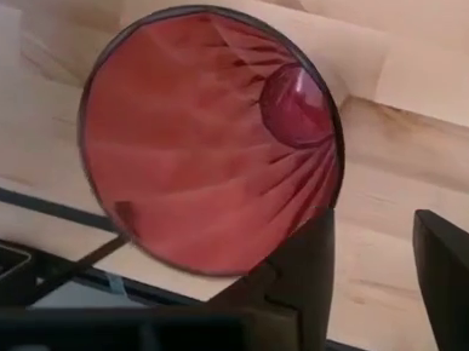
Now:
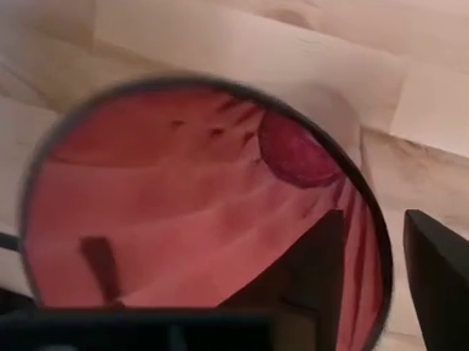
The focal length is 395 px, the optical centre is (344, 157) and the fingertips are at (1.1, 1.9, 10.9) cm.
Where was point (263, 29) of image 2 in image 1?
[263, 12]
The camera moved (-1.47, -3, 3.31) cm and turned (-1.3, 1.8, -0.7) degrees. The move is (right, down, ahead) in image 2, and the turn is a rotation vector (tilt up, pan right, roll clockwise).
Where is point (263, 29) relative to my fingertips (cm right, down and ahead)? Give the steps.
Same point in image 1: (263, 12)
Lens distortion: small
With the camera's turn undone = (263, 12) rotated by (1.3, -1.8, 0.7) degrees = (251, 0)
Disparity in y = 0 - 29 = -29 px
Pixels from centre = 0 - 157 = -157 px
Depth = (focal length × move down - pixels from centre × move ahead) / disparity = (395 × (-3) - (-157) × 3.31) / (-29) = (-1185 - (-519.67)) / (-29) = -665.33 / (-29) = 22.9 cm
Right of the camera = (x - centre x) × depth / focal length = (263 - 344) × 22.9 / 395 = -4.7 cm
Down from the camera = (y - centre y) × depth / focal length = (29 - 157) × 22.9 / 395 = -7.4 cm
From the fingertips = (right, down, depth) - fingertips = (-4.7, -7.4, 22.9) - (1.1, 1.9, 10.9) = (-5.8, -9.3, 12.0) cm
Between the fingers? no
